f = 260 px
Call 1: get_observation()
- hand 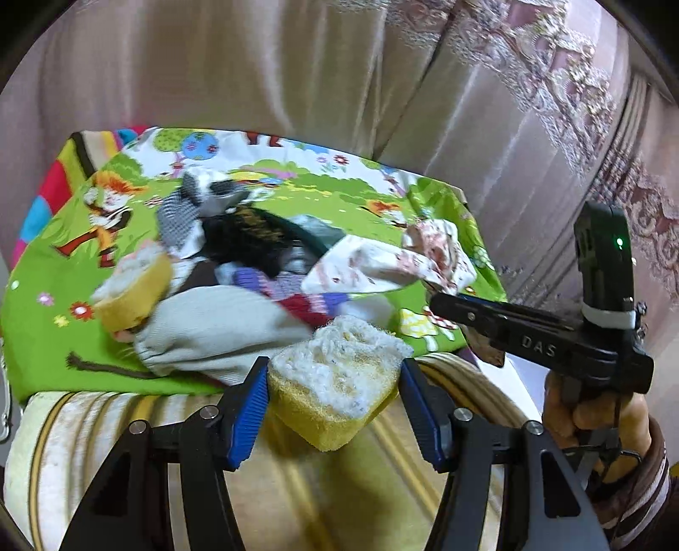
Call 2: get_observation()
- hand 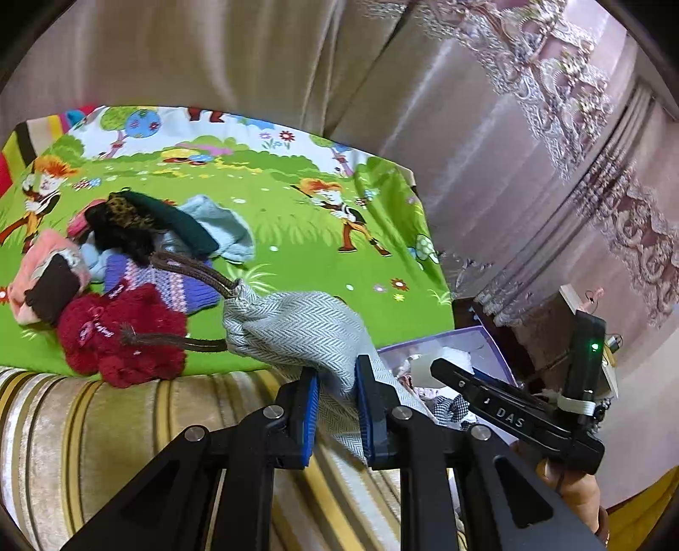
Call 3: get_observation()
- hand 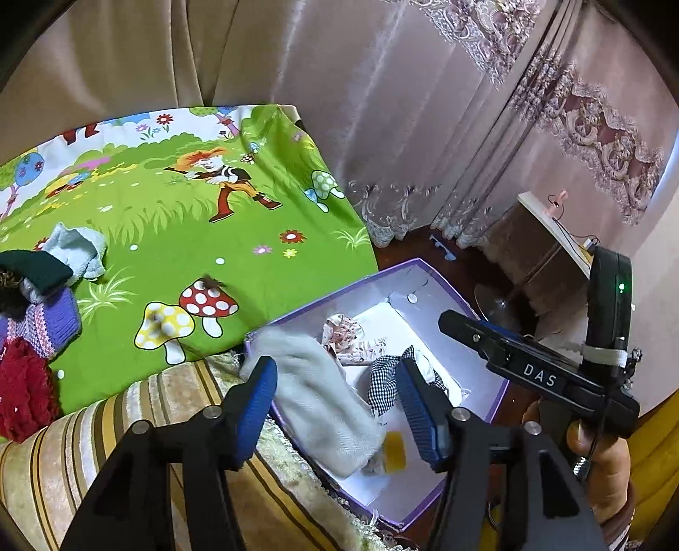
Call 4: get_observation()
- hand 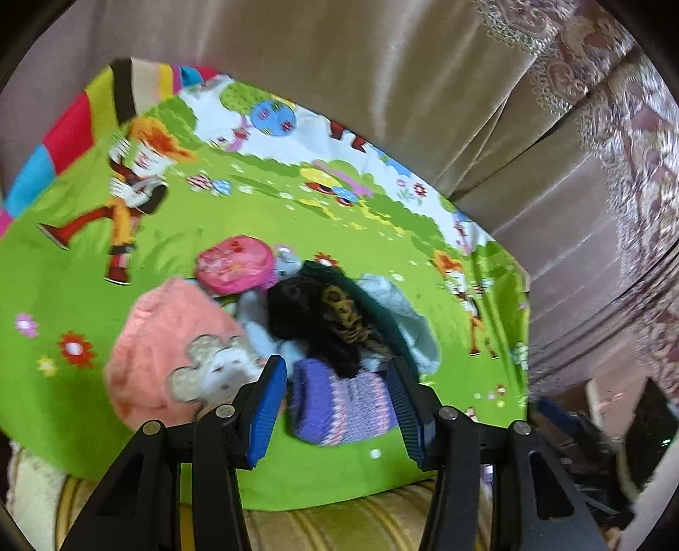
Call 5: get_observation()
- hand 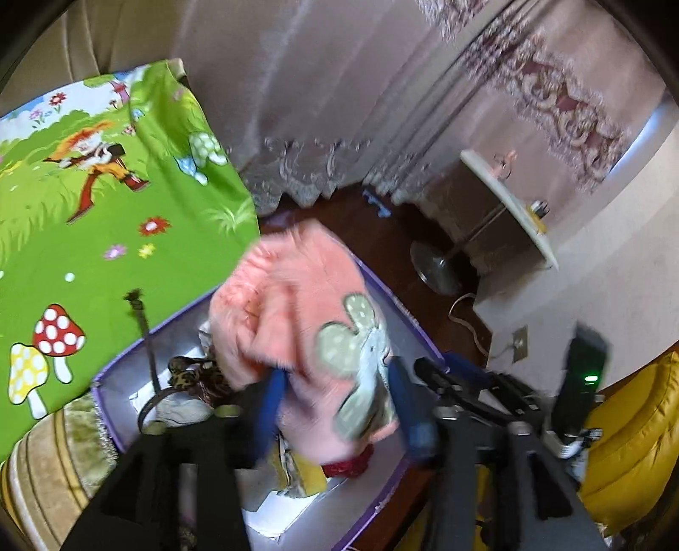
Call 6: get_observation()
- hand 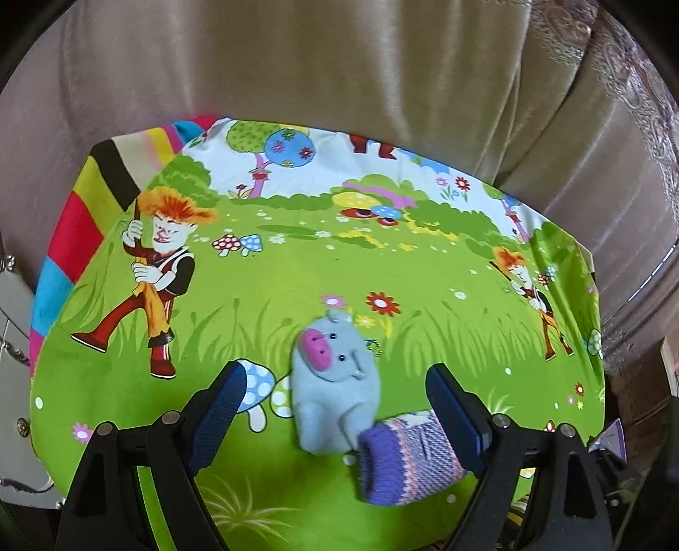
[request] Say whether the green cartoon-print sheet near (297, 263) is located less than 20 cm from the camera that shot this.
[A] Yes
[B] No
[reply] [B] No
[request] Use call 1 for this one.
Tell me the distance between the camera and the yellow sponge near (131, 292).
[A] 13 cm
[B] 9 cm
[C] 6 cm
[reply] [A] 13 cm
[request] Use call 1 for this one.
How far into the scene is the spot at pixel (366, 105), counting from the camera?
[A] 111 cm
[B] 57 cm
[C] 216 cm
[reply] [B] 57 cm
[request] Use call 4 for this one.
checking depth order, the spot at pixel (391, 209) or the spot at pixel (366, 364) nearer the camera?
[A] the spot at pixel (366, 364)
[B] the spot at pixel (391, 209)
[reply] [A] the spot at pixel (366, 364)
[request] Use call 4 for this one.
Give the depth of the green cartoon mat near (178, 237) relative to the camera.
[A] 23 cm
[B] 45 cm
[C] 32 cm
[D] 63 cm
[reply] [A] 23 cm
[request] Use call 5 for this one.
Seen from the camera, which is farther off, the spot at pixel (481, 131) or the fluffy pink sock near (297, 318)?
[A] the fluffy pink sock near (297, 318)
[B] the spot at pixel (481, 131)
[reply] [B] the spot at pixel (481, 131)
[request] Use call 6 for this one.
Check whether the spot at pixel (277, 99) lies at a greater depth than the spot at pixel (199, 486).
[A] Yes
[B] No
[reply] [A] Yes
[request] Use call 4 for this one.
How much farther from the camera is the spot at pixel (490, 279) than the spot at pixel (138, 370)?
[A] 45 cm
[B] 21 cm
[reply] [A] 45 cm
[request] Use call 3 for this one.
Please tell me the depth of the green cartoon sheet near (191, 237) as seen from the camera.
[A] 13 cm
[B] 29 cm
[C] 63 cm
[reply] [B] 29 cm
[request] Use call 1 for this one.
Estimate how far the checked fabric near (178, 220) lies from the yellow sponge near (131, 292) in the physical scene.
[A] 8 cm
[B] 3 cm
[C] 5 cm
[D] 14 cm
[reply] [D] 14 cm
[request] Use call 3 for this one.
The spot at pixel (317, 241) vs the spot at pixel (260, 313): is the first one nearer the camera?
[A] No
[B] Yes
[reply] [A] No
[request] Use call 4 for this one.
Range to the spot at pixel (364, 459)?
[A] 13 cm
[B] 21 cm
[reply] [B] 21 cm
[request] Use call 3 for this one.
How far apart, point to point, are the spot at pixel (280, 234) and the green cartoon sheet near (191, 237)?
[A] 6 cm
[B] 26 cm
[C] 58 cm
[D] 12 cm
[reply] [D] 12 cm
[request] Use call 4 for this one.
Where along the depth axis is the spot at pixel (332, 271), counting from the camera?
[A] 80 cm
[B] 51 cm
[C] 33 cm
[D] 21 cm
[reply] [D] 21 cm
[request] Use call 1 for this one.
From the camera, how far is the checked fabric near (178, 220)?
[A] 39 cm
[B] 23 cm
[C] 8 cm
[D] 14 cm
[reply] [B] 23 cm
